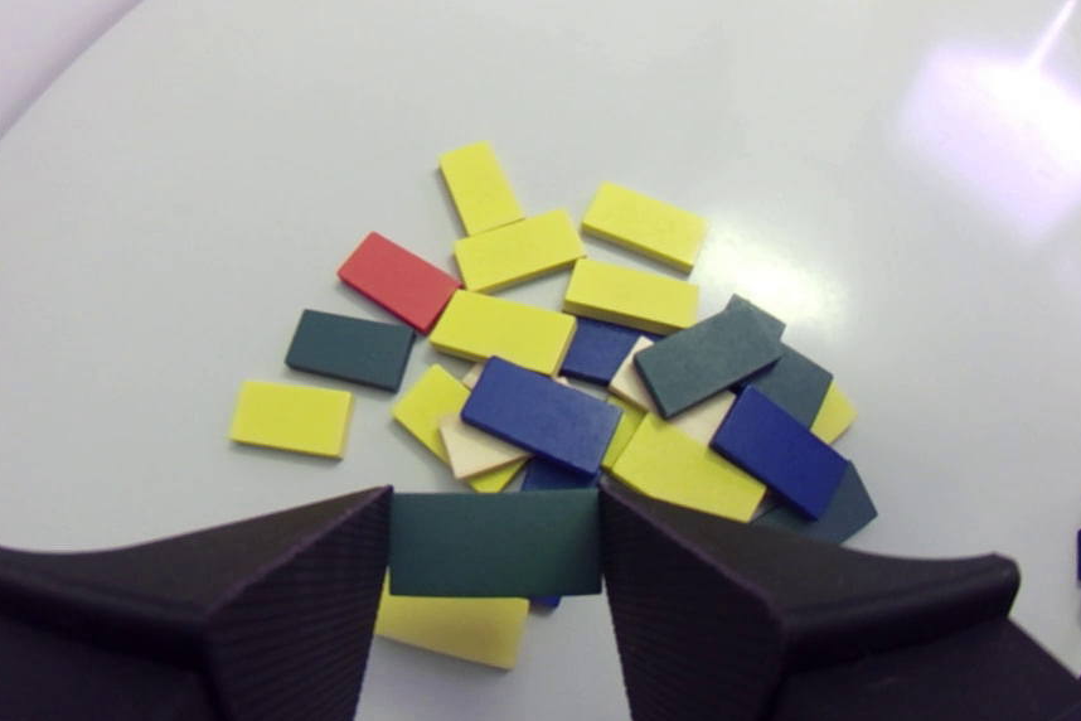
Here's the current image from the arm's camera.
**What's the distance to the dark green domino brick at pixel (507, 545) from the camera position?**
Its depth is about 5.1 inches.

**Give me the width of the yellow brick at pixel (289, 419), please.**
Maybe 0.8 inches.

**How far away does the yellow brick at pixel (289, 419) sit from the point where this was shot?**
Estimated at 7.0 inches.

